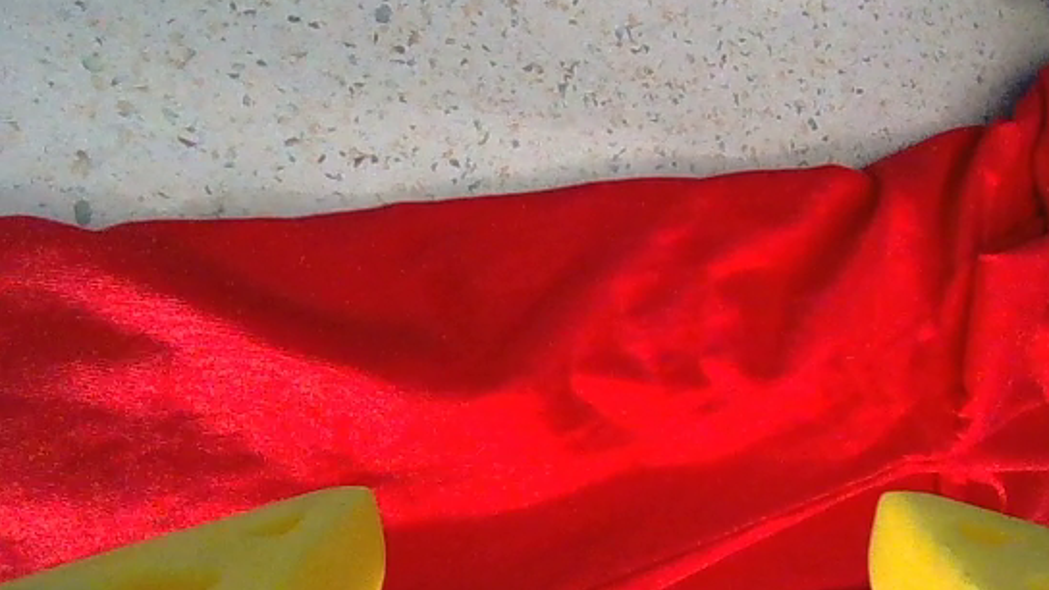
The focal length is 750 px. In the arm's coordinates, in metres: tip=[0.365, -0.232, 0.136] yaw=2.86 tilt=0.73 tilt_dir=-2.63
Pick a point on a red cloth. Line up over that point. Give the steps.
Red cloth: at (629, 407)
Spot straight below the gripper: (405, 405)
Gap right in the picture ≈ 0.067 m
Gap up in the picture ≈ -0.008 m
Picture right, in the arm's axes = (cos(yaw), sin(yaw)) = (cos(2.86), sin(2.86)) = (-0.961, 0.278)
Picture up, in the arm's axes = (-sin(yaw), cos(yaw)) = (-0.278, -0.961)
Move = gap right × picture right + gap up × picture up = 0.067 × (-0.961, 0.278) + (-0.008) × (-0.278, -0.961) = (-0.062, 0.026) m
Target = tip + move = (0.365, -0.232) + (-0.062, 0.026) = (0.303, -0.206) m
Distance to move = √((-0.062)² + 0.026²) = 0.067 m
Lined up already (within 0.02 m)? 0.067 ≥ 0.02, so no
